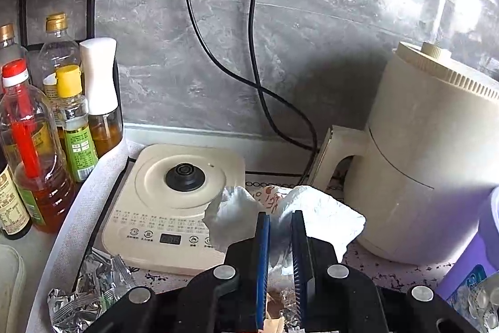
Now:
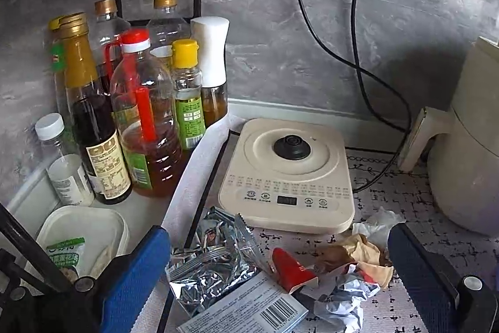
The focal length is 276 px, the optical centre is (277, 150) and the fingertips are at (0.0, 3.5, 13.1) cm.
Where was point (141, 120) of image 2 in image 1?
[23, 157]
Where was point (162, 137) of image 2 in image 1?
[47, 172]
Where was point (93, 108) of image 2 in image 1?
out of view
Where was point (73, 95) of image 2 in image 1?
out of view
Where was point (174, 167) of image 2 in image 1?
[66, 201]
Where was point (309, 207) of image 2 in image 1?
[194, 247]
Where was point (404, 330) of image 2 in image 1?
out of view
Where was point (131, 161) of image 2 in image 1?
[23, 197]
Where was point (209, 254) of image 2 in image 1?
[79, 301]
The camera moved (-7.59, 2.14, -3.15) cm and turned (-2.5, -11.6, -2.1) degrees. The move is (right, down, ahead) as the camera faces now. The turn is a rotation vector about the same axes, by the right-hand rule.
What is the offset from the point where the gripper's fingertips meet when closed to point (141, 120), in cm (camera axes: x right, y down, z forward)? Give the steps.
Same point in image 1: (23, 157)
Lens distortion: too large to triangulate
Estimated depth ≈ 28.3 cm
Right of the camera ≈ -15.3 cm
Down from the camera ≈ -3.4 cm
Offset = (right, down, depth) - fingertips = (-15.3, -3.4, 28.3) - (0.0, 3.5, 13.1) = (-15.3, -6.9, 15.2) cm
Would the fingertips close on that exact spot? no
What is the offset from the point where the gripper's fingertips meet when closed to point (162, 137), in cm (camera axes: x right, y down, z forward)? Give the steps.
Same point in image 1: (47, 172)
Lens distortion: too large to triangulate
Estimated depth ≈ 31.6 cm
Right of the camera ≈ -14.0 cm
Down from the camera ≈ -1.6 cm
Offset = (right, down, depth) - fingertips = (-14.0, -1.6, 31.6) - (0.0, 3.5, 13.1) = (-14.0, -5.1, 18.5) cm
Would the fingertips close on that exact spot? no
